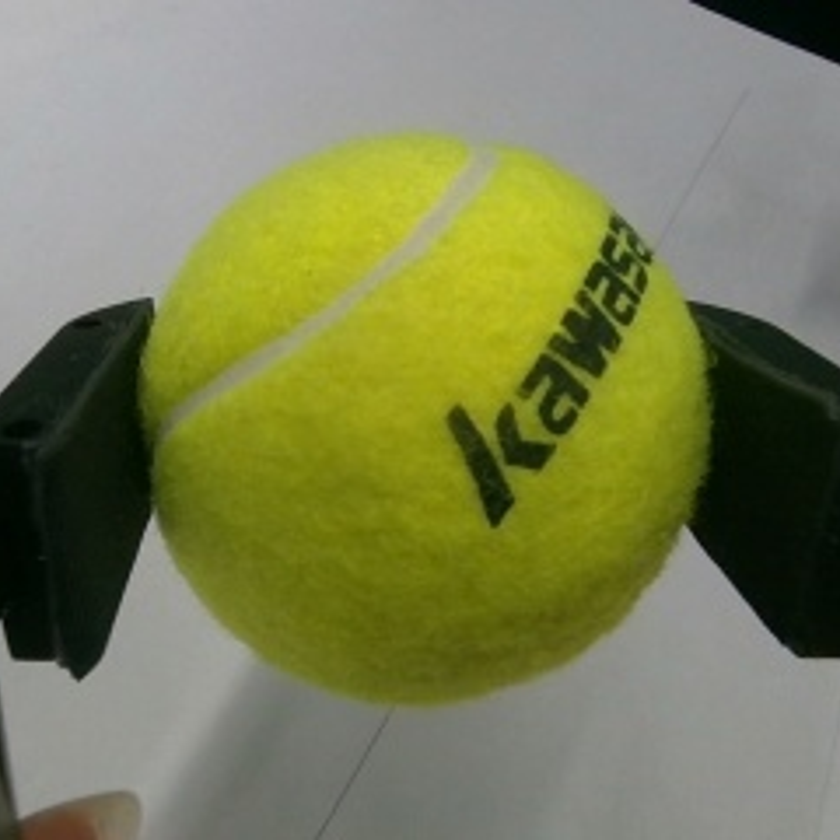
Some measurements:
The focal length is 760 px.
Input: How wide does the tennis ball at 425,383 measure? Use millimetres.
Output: 66 millimetres
